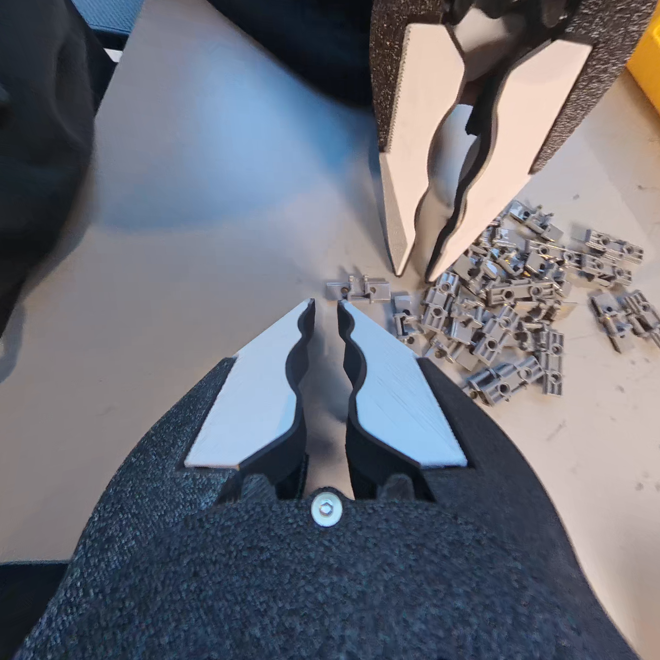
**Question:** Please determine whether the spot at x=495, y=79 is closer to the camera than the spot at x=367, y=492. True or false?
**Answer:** True.

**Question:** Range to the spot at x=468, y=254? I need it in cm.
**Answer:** 16.7 centimetres.

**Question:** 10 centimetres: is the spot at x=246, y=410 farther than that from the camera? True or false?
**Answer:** False.

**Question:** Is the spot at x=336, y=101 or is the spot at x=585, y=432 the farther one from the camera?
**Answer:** The spot at x=336, y=101.

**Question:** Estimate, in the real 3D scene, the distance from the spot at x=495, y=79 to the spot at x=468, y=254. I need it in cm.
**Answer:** 8.0 centimetres.

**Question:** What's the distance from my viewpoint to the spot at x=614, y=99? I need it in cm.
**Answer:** 20.7 centimetres.

